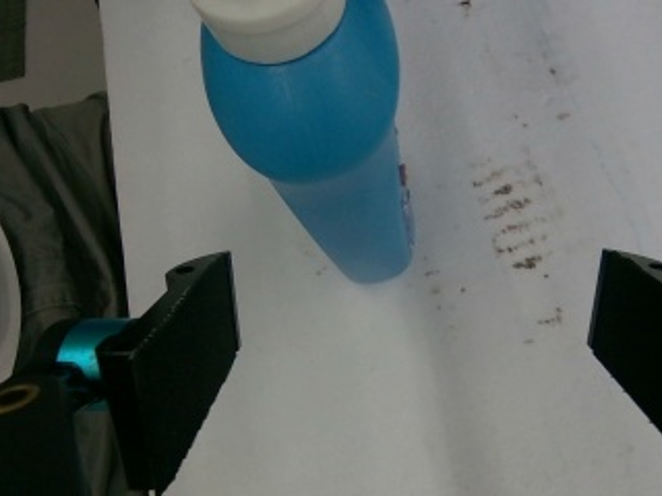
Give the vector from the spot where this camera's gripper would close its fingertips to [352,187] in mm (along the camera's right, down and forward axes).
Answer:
(-11, -23, 13)

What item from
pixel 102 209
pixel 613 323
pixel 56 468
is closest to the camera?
pixel 56 468

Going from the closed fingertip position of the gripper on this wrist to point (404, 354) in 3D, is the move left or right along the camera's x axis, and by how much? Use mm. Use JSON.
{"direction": "right", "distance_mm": 24}

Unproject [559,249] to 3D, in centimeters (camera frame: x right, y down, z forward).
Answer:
(13.0, 0.1, 24.5)

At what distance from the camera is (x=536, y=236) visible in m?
0.249

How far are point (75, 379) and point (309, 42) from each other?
0.243ft

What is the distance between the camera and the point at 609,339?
0.301ft

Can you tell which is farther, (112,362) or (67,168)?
(67,168)

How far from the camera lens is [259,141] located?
10.7cm

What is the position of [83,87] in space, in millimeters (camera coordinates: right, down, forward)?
(-594, -388, 1128)

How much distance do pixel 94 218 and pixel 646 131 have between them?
0.382 metres

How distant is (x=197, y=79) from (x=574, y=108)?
9.85 inches

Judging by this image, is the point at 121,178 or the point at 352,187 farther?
the point at 121,178

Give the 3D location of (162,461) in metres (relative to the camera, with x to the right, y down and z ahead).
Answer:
(-0.026, 0.033, 0.072)

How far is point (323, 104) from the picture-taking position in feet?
0.329

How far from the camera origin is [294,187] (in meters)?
0.118

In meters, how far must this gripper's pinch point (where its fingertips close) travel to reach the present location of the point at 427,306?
0.148

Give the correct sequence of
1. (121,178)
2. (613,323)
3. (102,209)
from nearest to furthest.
(613,323)
(121,178)
(102,209)

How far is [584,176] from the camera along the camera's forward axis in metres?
0.252

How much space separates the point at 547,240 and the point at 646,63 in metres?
0.133

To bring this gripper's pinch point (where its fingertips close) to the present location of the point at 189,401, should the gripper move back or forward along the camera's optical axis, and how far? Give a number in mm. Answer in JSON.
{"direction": "back", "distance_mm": 31}

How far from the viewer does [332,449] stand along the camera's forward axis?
0.244 m

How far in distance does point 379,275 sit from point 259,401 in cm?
9.9

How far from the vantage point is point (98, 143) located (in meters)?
0.377

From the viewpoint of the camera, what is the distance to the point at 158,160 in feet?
1.022

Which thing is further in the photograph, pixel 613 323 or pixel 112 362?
pixel 613 323

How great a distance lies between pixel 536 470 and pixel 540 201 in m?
0.146
